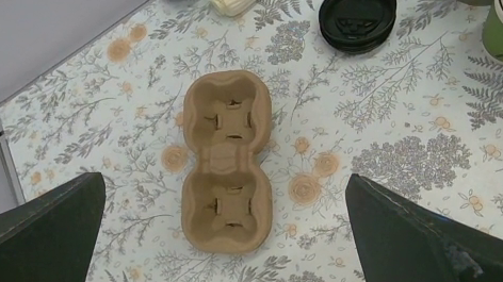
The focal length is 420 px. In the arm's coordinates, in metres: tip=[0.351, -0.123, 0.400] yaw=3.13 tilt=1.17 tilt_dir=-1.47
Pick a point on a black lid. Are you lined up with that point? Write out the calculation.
Black lid: at (357, 15)
Spot straight below the gripper: (315, 233)
Gap right in the picture ≈ 0.069 m
Gap up in the picture ≈ 0.263 m
Picture right, in the arm's axes = (cos(yaw), sin(yaw)) = (cos(3.13), sin(3.13)) = (-1.000, 0.012)
Picture up, in the arm's axes = (-sin(yaw), cos(yaw)) = (-0.012, -1.000)
Move = gap right × picture right + gap up × picture up = 0.069 × (-1.000, 0.012) + 0.263 × (-0.012, -1.000) = (-0.072, -0.262) m
New position = tip + move = (0.351, -0.123) + (-0.072, -0.262) = (0.279, -0.385) m
Distance to move = √((-0.072)² + (-0.262)²) = 0.272 m
Lined up (within 0.02 m)? 0.272 ≥ 0.02, so no
